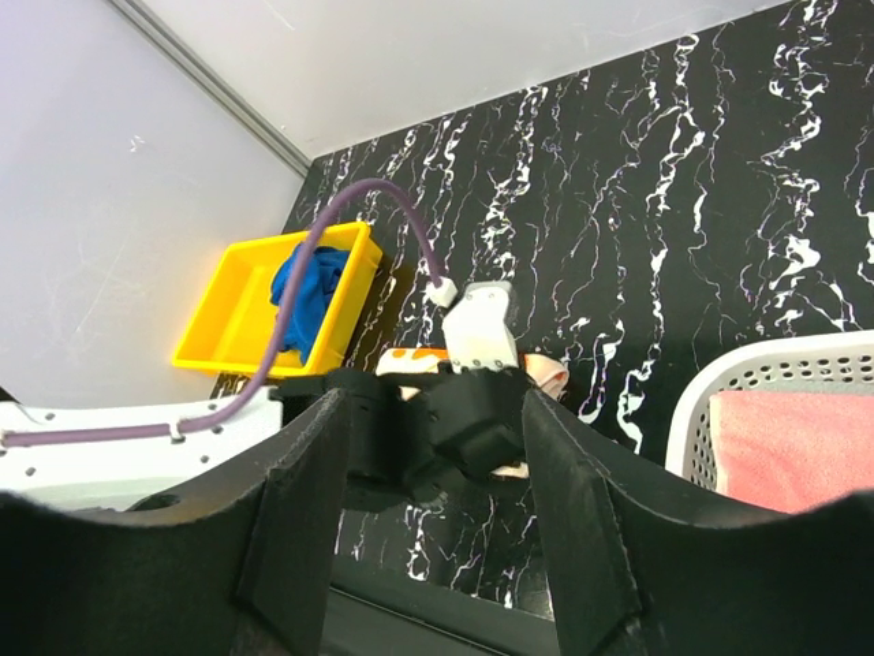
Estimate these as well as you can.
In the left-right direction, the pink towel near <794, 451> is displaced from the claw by 20.9 cm right.
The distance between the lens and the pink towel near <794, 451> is 31.1 cm.
